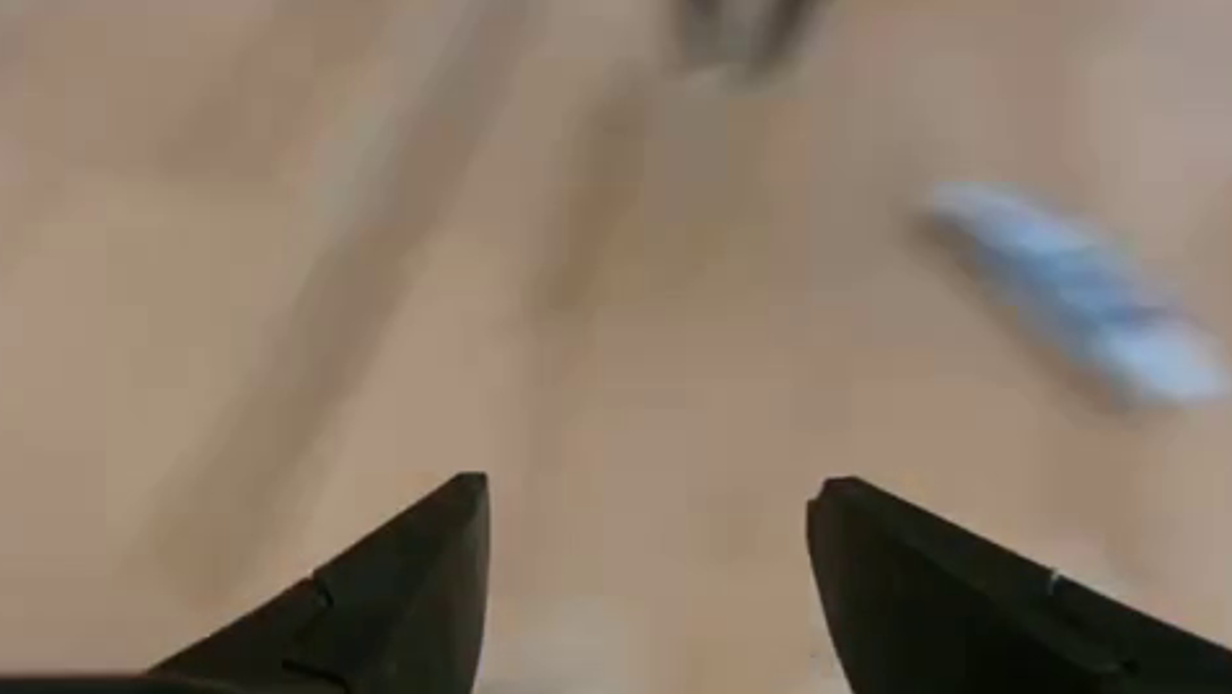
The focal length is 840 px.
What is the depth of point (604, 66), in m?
0.306
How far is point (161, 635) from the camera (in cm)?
17.6
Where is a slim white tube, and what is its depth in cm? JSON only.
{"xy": [1080, 293], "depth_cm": 26.8}
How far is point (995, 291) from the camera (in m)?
0.289
